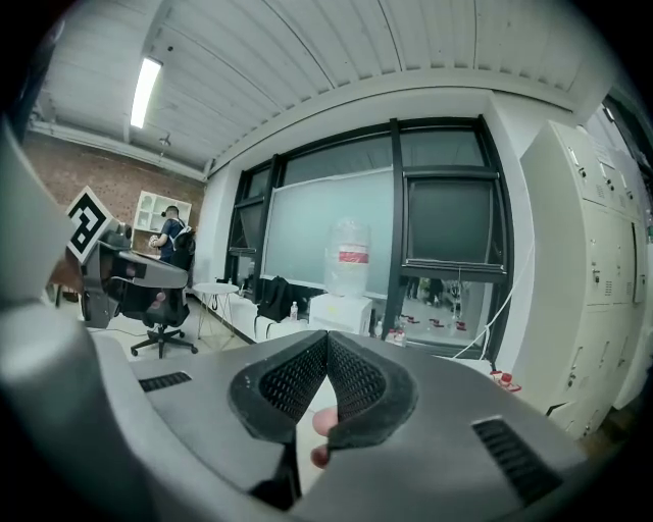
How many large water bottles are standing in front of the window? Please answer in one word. One
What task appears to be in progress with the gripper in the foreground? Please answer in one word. Unclear
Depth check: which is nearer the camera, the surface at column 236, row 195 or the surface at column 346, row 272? Looks like the surface at column 346, row 272.
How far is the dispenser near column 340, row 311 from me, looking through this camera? I'd say 0.77 m.
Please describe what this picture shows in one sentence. A wide-angle view from a gripper with dark, textured jaws shows a room with a large water bottle in front of dark-framed windows, pale lockers on the right, and a person near a desk and office chair on the left.
